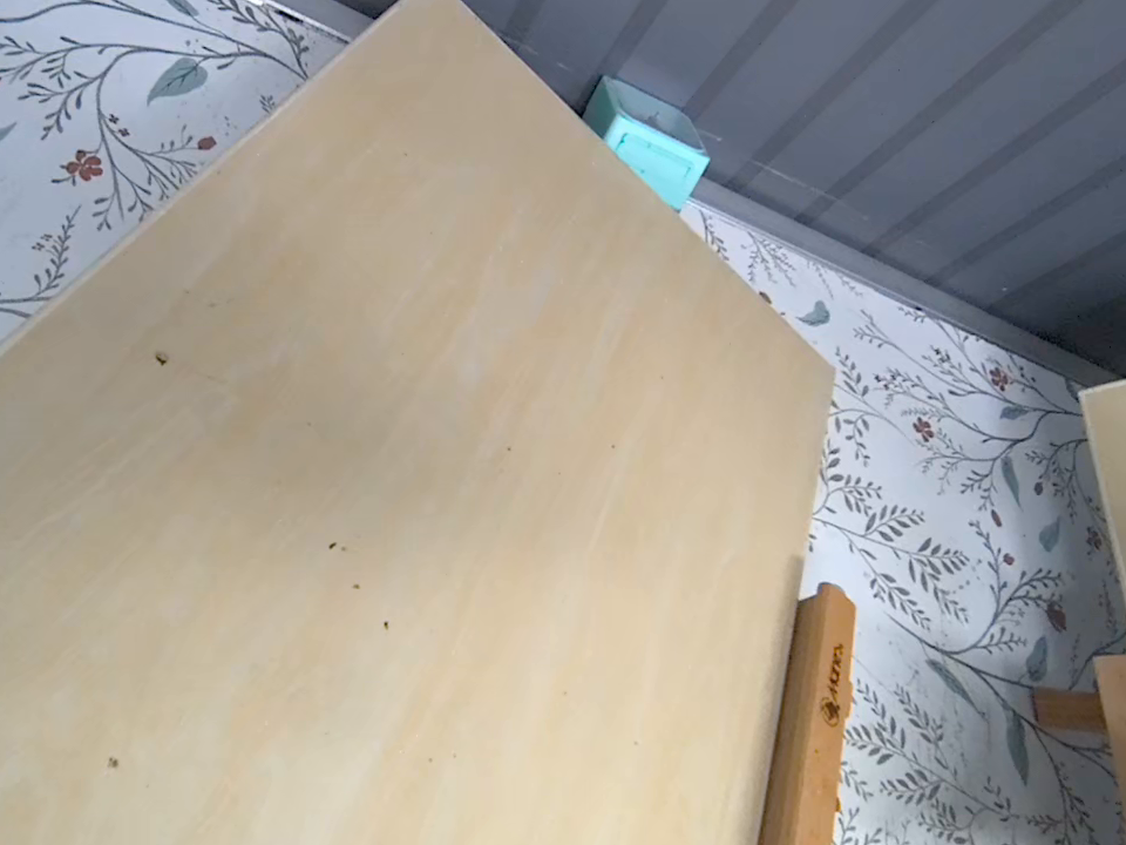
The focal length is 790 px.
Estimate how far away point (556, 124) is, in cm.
38.1
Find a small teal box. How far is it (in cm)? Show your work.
Position in the image: (648, 132)
Endpoints: (598, 83), (698, 180)
Size in the image = √((698 − 598)² + (180 − 83)²) = 139 px
Physical size ≈ 7.3 cm
Distance = focal length × physical size / size in the image = 790 × 7.3 / 139 = 41.5 cm
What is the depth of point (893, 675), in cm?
40.8
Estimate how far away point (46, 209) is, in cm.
31.5
